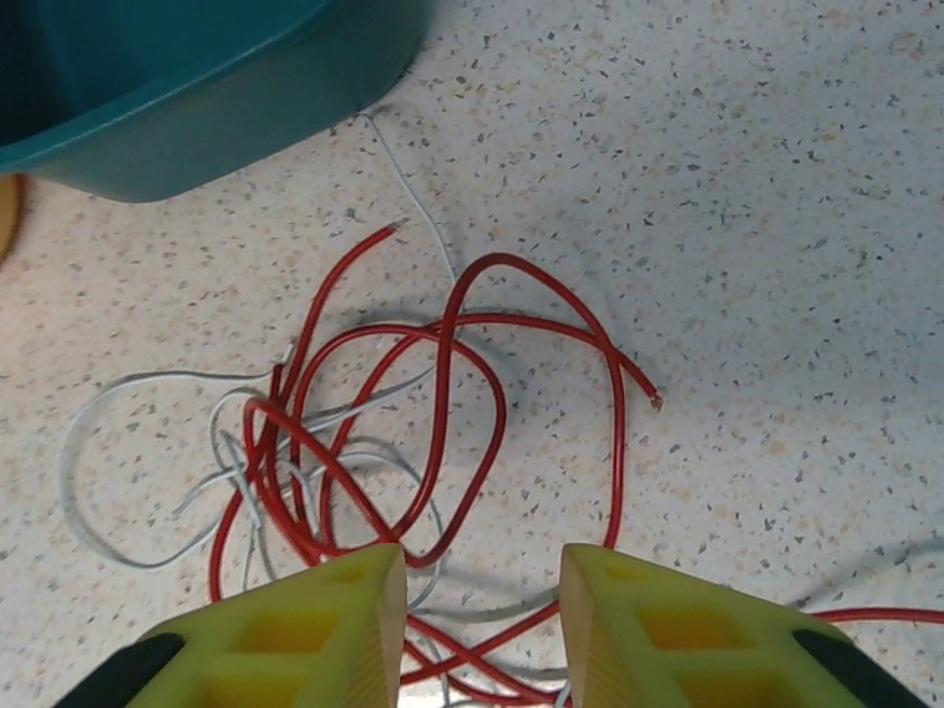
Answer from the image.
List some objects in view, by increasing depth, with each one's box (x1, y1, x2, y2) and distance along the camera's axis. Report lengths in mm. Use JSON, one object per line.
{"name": "teal plastic container", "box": [0, 0, 428, 202], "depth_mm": 140}
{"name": "red cord", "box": [209, 224, 662, 707], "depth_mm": 181}
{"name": "white string", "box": [56, 112, 566, 708], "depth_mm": 199}

